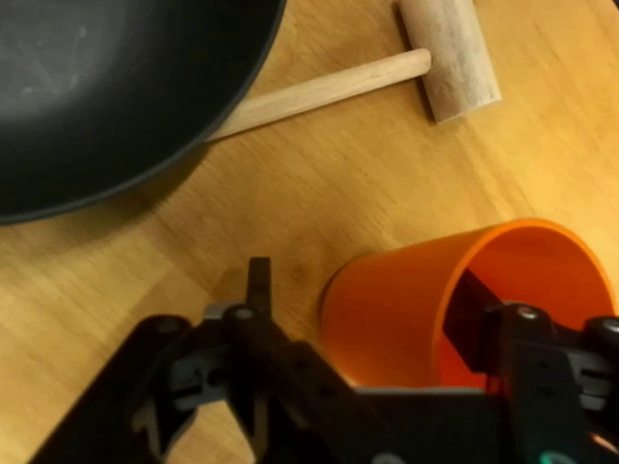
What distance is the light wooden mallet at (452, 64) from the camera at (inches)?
8.6 in.
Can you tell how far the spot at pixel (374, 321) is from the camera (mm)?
164 mm.
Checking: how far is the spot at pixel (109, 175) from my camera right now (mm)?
122 mm.
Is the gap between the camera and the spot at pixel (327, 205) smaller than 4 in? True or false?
False.
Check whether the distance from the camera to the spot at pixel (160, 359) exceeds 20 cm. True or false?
False.
